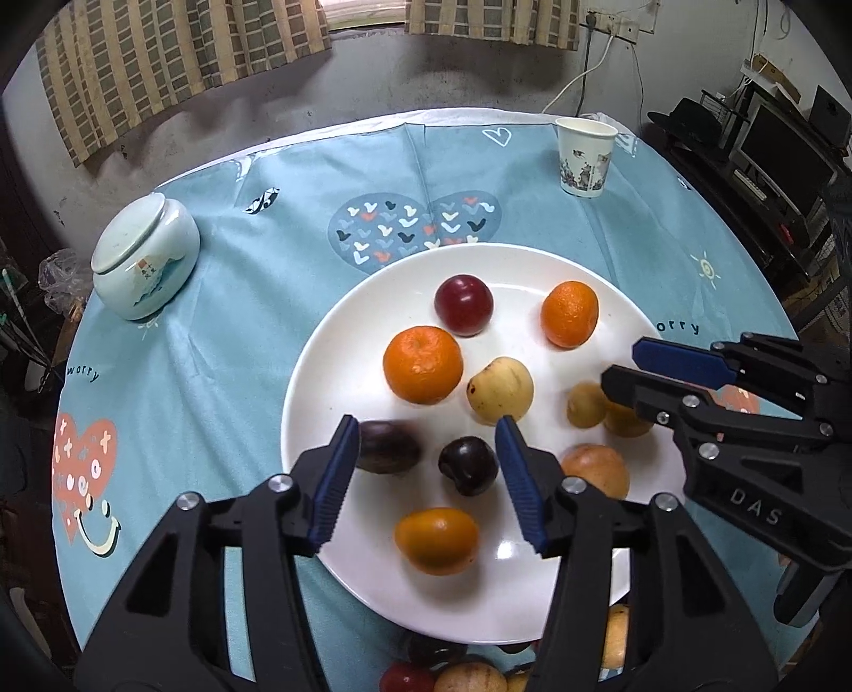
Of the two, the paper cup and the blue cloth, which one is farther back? The paper cup
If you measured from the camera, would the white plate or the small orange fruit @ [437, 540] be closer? The small orange fruit
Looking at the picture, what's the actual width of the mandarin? 44 millimetres
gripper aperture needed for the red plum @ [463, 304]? 37 millimetres
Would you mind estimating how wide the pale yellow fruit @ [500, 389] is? 38 millimetres
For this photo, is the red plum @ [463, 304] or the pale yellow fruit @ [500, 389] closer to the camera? The pale yellow fruit
